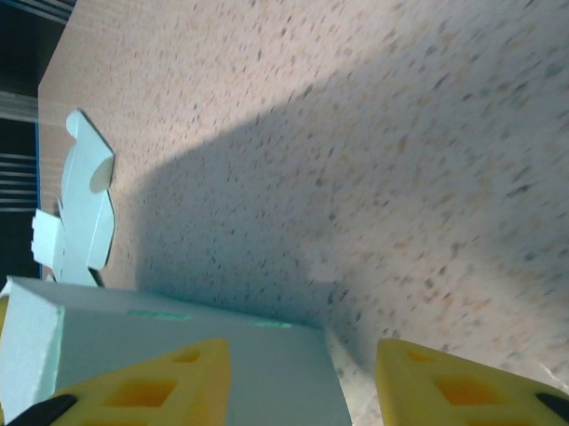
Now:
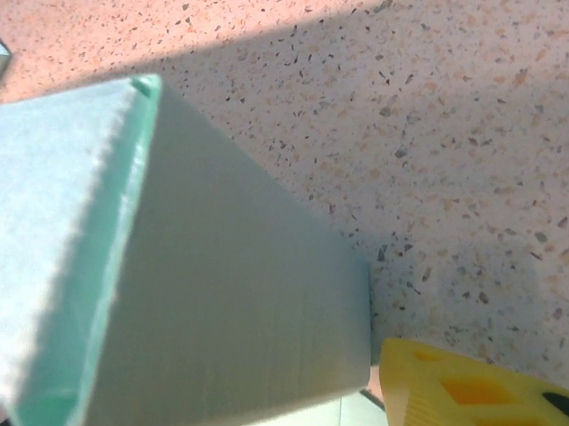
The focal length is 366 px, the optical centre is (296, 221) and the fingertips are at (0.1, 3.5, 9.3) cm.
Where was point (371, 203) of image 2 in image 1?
[319, 258]
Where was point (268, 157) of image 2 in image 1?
[256, 224]
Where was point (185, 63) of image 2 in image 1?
[202, 153]
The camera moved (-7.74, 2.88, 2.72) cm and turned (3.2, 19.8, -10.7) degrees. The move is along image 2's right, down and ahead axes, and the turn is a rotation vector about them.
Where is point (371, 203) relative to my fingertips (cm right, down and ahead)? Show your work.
Same point in image 1: (319, 258)
Lens distortion: small
With the camera's turn undone = (319, 258) rotated by (-3.2, -19.8, 10.7) degrees = (180, 272)
Parallax in x = 180 - 371 = -191 px
Pixels from centre = 180 - 296 = -116 px
Depth = (focal length × move right - pixels from centre × move ahead) / parallax = (366 × (-7.74) - (-116) × 2.72) / (-191) = (-2832.84 - (-315.52)) / (-191) = -2517.32 / (-191) = 13.2 cm
Right of the camera = (x - centre x) × depth / focal length = (371 - 296) × 13.2 / 366 = 2.7 cm
Down from the camera = (y - centre y) × depth / focal length = (203 - 221) × 13.2 / 366 = -0.6 cm
From the fingertips = (right, down, depth) - fingertips = (2.7, -0.6, 13.2) - (0.1, 3.5, 9.3) = (2.6, -4.1, 3.9) cm
Between the fingers? no
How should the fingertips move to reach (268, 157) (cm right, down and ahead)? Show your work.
Same point in image 1: (256, 224)
Lens distortion: small
With the camera's turn undone = (256, 224) rotated by (-3.2, -19.8, 10.7) degrees = (116, 225)
Parallax in x = 116 - 268 = -152 px
Pixels from centre = 116 - 296 = -180 px
Depth = (focal length × move right - pixels from centre × move ahead) / parallax = (366 × (-7.74) - (-180) × 2.72) / (-152) = (-2832.84 - (-489.6)) / (-152) = -2343.24 / (-152) = 15.4 cm
Right of the camera = (x - centre x) × depth / focal length = (268 - 296) × 15.4 / 366 = -1.2 cm
Down from the camera = (y - centre y) × depth / focal length = (157 - 221) × 15.4 / 366 = -2.7 cm
From the fingertips = (right, down, depth) - fingertips = (-1.2, -2.7, 15.4) - (0.1, 3.5, 9.3) = (-1.3, -6.2, 6.1) cm
Between the fingers? no
